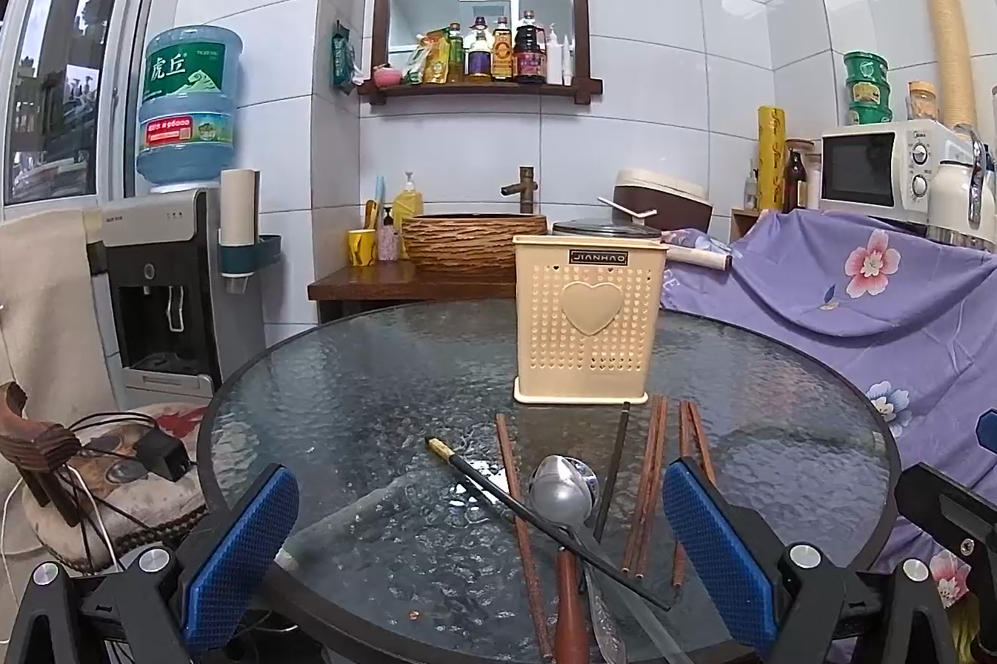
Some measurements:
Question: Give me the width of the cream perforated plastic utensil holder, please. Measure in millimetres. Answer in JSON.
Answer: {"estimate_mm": 131}

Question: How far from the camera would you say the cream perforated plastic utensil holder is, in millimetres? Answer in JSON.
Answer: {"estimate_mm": 401}

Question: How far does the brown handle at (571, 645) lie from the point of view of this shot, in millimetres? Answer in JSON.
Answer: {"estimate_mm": 168}

